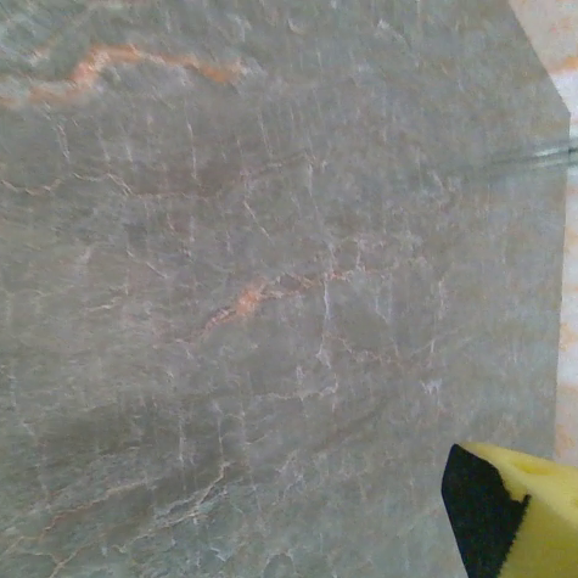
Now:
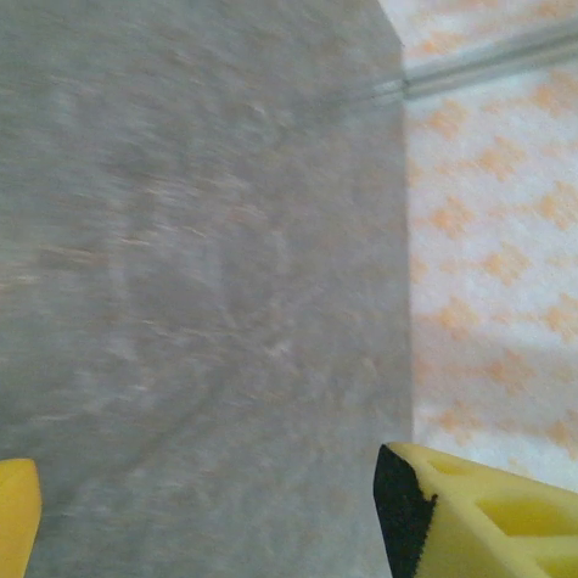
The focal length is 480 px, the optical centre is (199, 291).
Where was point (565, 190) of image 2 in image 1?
out of view
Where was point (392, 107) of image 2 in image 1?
[554, 174]
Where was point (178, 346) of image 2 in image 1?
[359, 363]
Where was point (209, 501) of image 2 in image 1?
[367, 500]
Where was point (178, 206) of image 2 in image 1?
[370, 252]
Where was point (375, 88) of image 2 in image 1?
[538, 156]
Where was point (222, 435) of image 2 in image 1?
[382, 446]
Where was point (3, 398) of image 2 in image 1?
[254, 374]
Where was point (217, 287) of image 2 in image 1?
[390, 322]
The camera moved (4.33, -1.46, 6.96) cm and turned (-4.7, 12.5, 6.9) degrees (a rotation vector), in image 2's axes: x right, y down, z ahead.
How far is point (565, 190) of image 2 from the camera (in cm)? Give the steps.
In image 1: out of view, so can't triangulate
Depth ~ 58.9 cm
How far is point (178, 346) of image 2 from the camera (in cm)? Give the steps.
In image 1: (359, 363)
Lens distortion: small
With the camera's turn undone = (359, 363) rotated by (4.7, -12.5, -6.9) degrees = (253, 308)
Parallax in x = 253 - 178 = 75 px
Pixels from centre = 253 - 199 = 54 px
Depth = (focal length * move right - pixels from centre * move ahead) / parallax = (480 * 4.33 - 54 * 6.96) / 75 = (2078.4 - 375.84) / 75 = 1702.56 / 75 = 22.7 cm
